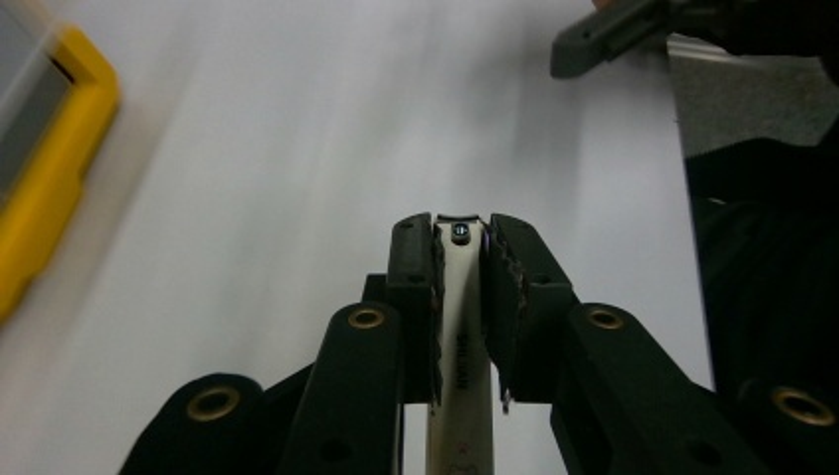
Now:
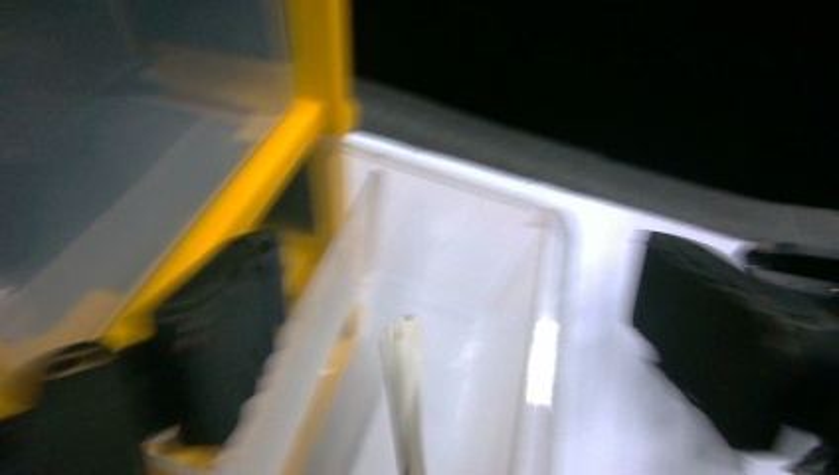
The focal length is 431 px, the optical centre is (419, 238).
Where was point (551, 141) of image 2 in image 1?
out of view
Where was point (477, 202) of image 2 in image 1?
out of view
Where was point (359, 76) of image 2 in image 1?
out of view
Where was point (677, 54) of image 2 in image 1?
out of view
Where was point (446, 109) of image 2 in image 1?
out of view
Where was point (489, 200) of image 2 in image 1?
out of view
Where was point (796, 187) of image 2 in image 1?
out of view
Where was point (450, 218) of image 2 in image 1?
out of view
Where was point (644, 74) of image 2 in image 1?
out of view
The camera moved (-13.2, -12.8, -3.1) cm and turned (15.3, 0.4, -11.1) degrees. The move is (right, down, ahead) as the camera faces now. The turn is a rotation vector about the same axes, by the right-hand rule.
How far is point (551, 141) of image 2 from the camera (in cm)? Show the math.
In image 1: out of view, so can't triangulate
Depth ≈ 142.8 cm
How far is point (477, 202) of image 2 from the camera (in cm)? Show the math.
In image 1: out of view, so can't triangulate
Depth ≈ 17.3 cm
